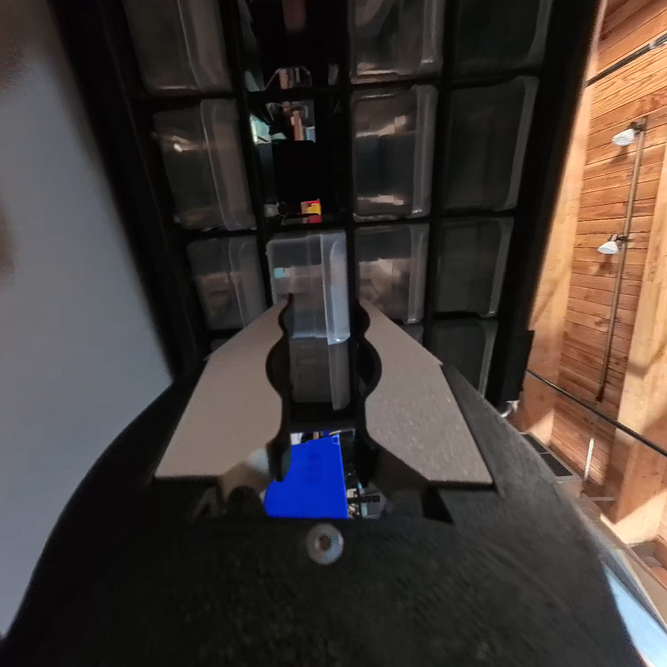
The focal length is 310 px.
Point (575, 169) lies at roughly 121.0in from the camera.
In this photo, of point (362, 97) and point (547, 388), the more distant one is point (547, 388).
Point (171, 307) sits 6.6in from the camera.
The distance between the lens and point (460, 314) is 7.6in.
